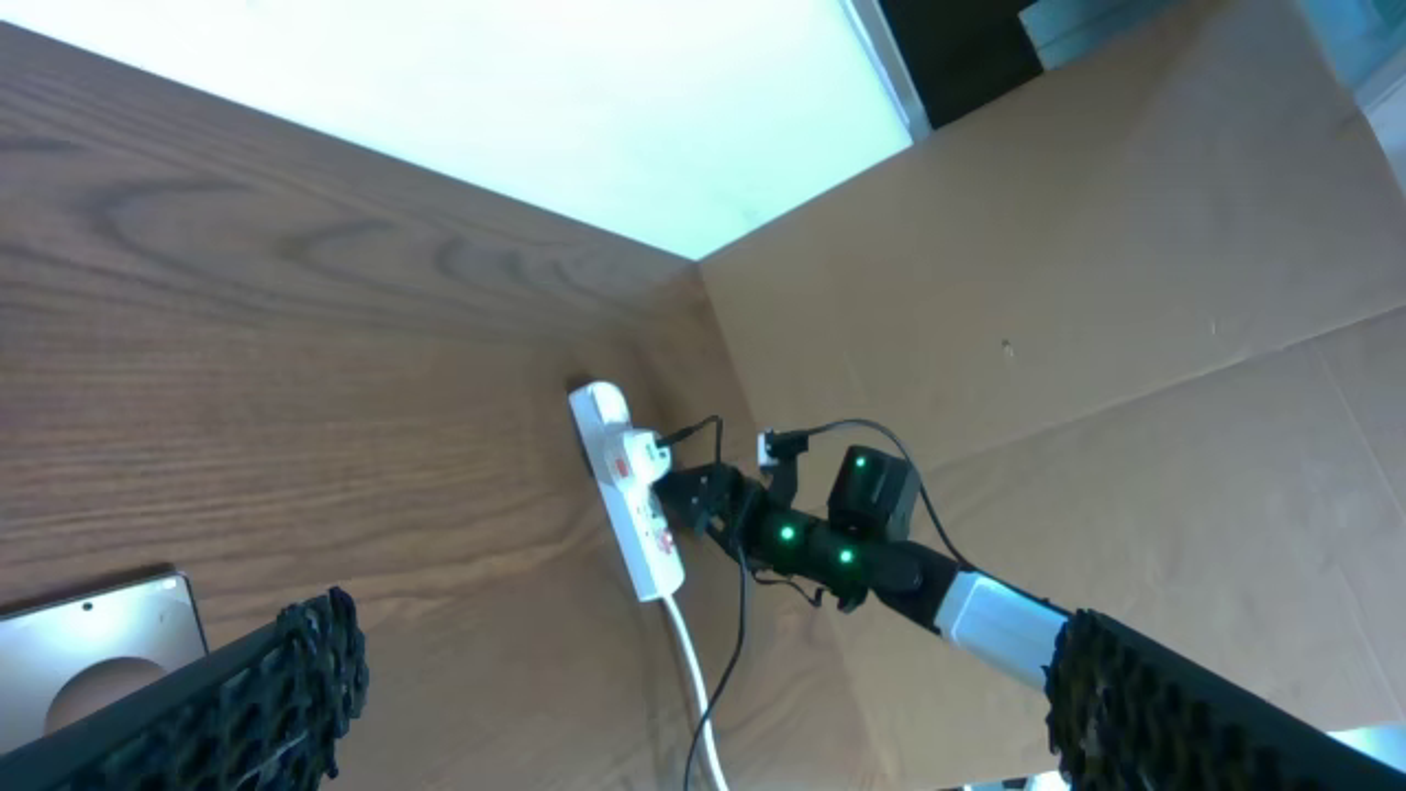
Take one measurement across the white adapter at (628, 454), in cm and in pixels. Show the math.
Actual size ≈ 20.2 cm
Opposite edges: (602, 382), (676, 587)
Apparent size = √((676 − 602)² + (587 − 382)²) = 218 px
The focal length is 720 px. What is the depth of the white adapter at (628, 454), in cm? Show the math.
Distance from the camera = focal length × actual size ÷ apparent size = 720 × 20.2 ÷ 218 = 66.7 cm
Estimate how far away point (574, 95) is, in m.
0.588
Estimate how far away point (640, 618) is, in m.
0.639
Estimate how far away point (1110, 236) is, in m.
0.834
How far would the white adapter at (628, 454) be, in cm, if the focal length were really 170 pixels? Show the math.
Distance from the camera = focal length × actual size ÷ apparent size = 170 × 20.2 ÷ 218 = 15.8 cm
